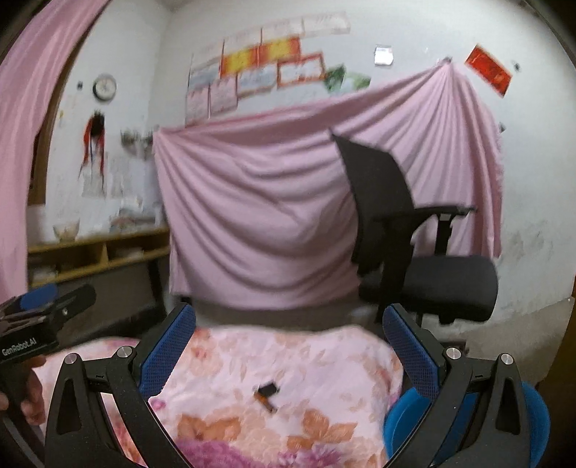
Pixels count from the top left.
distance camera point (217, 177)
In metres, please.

Roughly 1.127 metres.

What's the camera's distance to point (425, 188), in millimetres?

It's 892 millimetres away.

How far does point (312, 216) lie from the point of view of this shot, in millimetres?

Looks like 1020 millimetres.

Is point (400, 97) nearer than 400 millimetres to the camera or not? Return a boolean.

false

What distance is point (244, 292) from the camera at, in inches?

That's 44.0 inches.

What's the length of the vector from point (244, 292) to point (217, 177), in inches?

It comes to 24.3 inches.

